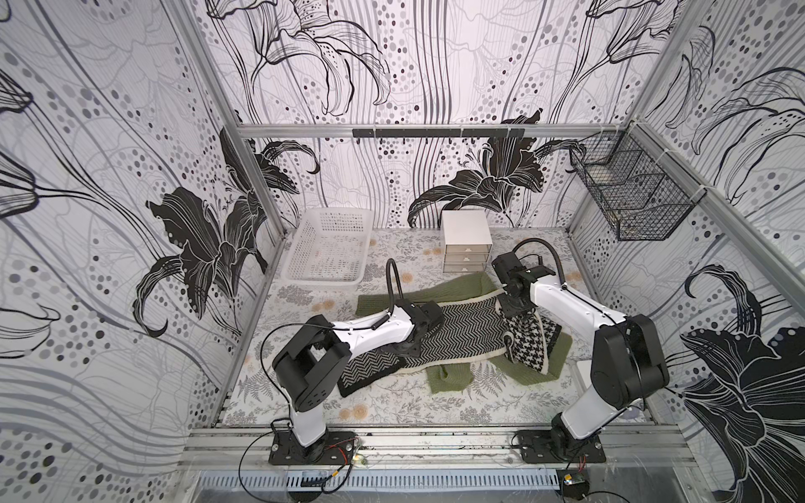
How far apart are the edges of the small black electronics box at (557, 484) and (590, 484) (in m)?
0.08
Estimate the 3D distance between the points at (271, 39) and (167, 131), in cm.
33.5
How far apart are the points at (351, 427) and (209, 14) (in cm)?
106.5
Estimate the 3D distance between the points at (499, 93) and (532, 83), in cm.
8.9
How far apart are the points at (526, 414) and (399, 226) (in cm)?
79.0
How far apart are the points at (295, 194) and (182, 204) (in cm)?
43.2
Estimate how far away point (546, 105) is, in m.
0.90
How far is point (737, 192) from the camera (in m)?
0.64
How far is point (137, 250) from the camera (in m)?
0.62
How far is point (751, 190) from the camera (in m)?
0.62
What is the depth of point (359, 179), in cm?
110.4
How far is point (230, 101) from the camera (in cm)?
87.3
